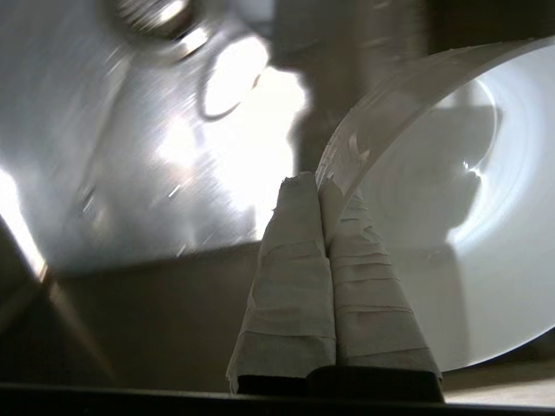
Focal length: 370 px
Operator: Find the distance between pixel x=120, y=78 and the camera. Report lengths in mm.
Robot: approximately 374 mm
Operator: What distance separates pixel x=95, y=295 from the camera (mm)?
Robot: approximately 440 mm
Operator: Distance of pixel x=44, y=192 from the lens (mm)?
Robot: approximately 420 mm
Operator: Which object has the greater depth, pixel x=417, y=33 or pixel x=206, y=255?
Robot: pixel x=206, y=255
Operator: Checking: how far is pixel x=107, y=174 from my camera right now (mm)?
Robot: approximately 409 mm
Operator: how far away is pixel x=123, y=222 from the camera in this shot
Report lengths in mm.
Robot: approximately 425 mm
